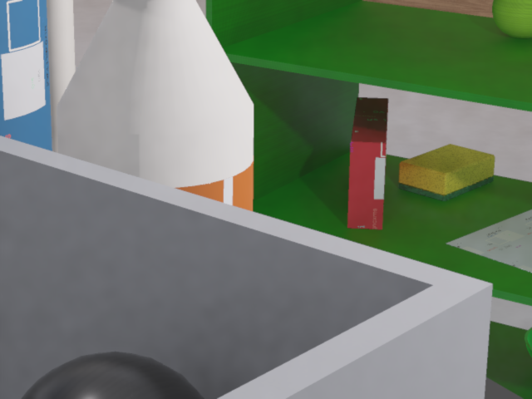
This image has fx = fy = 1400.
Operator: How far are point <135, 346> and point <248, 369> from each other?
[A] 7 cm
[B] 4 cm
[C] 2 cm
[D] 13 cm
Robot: B
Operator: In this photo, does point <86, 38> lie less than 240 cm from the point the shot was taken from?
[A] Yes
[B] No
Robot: B
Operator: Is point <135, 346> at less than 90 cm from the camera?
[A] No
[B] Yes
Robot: B
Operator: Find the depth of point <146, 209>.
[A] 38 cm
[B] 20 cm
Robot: A
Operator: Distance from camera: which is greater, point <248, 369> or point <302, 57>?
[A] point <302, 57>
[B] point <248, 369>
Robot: A
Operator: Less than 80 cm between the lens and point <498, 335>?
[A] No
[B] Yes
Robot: A
